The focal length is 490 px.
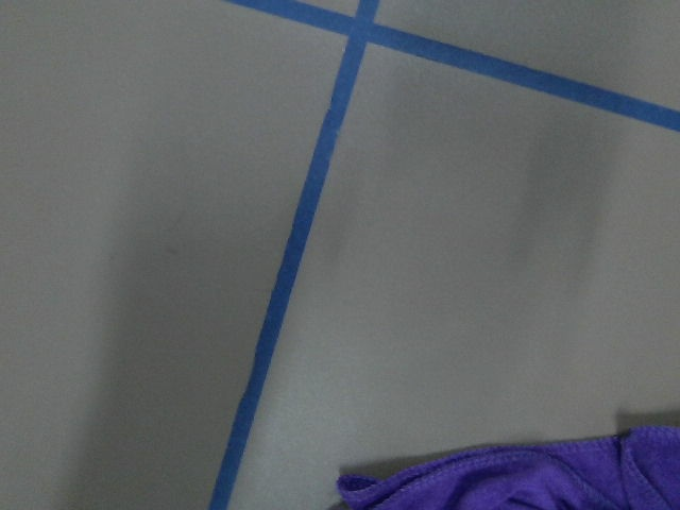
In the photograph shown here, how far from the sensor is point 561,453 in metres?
0.26

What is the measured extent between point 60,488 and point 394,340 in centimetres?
20.6

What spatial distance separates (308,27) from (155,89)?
8.7 cm

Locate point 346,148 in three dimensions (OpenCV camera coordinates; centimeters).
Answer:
(0.3, -5.6, 25.9)

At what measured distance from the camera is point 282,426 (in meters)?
0.27

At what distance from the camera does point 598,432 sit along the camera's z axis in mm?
264

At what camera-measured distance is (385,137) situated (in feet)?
0.85

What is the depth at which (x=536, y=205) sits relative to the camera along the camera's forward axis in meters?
0.26

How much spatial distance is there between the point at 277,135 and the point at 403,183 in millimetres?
71

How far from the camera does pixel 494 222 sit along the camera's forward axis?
0.26 meters

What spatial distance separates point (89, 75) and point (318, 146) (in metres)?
0.13

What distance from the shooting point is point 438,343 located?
0.26 m

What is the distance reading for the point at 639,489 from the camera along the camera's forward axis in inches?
10.03

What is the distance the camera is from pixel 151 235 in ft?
0.87

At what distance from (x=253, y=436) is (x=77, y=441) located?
0.326 feet

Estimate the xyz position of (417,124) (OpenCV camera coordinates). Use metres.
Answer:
(0.040, -0.067, 0.257)

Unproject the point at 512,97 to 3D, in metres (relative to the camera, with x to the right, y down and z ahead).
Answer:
(0.089, -0.081, 0.255)

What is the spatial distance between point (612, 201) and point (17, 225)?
31.9 cm
